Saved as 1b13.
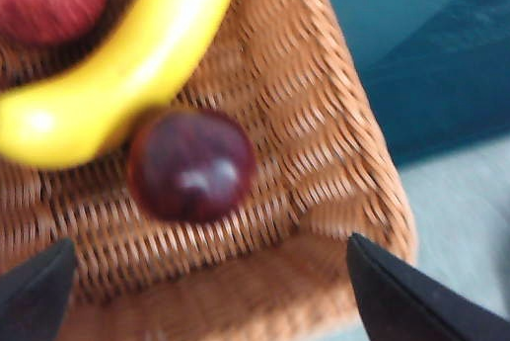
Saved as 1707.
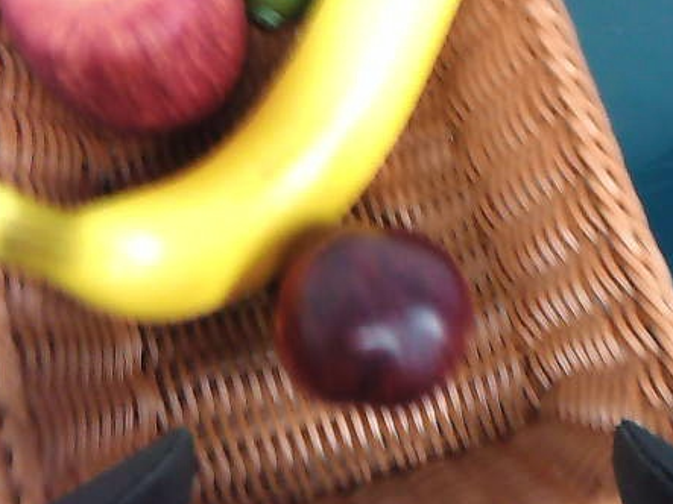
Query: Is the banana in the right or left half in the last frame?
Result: left
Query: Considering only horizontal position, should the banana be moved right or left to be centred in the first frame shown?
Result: right
